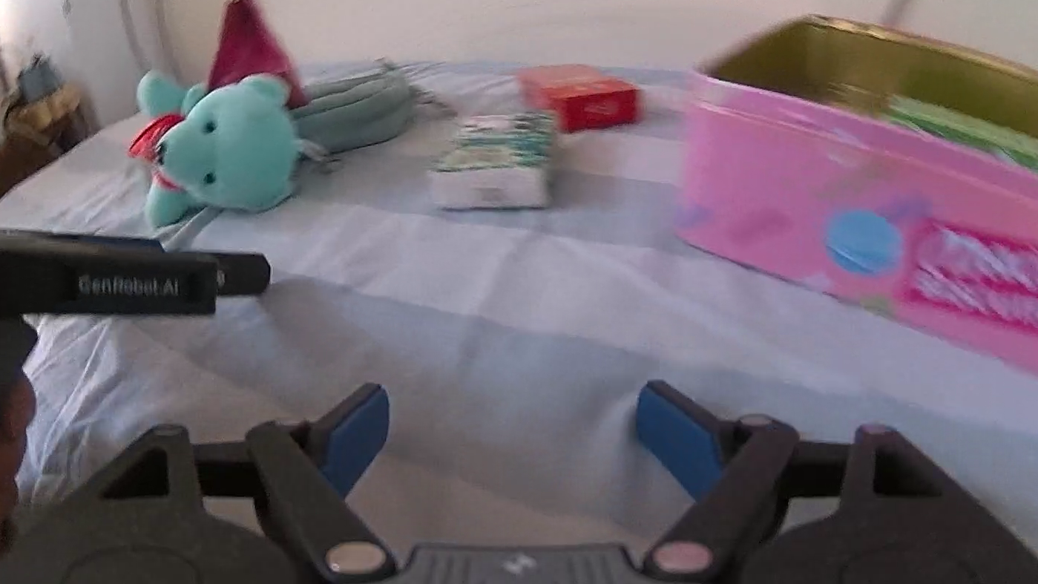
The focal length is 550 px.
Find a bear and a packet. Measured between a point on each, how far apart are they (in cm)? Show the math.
Bear: at (224, 158), depth ≈ 26.3 cm
Packet: at (495, 162), depth ≈ 25.3 cm
Gap across the image ≈ 14.8 cm
Depth gap = 26.3 - 25.3 = 1.0 cm
Total distance = sqrt(gap across the image^2 + depth gap^2) = sqrt(14.8^2 + 1.0^2) = 14.8 cm
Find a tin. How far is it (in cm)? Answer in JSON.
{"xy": [877, 205], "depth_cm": 15.8}
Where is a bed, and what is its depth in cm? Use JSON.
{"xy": [505, 287], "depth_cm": 21.3}
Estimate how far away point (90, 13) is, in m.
0.535
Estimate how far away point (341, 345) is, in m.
0.194
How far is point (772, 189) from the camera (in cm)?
18.3
